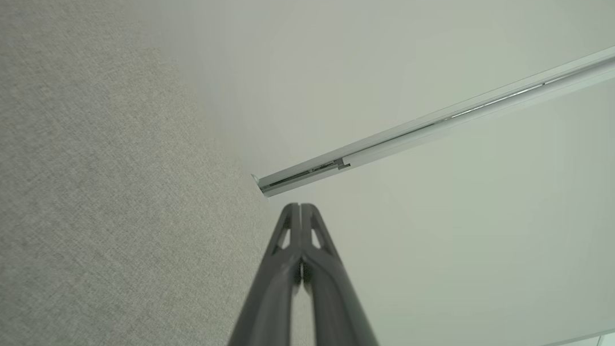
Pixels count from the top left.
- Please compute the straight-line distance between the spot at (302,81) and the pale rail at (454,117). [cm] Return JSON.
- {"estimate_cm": 41}
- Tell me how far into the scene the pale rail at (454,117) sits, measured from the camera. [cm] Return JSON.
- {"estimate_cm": 73}
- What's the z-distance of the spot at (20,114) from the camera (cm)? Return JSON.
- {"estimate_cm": 16}
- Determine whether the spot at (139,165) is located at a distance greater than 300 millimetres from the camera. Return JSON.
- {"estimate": false}
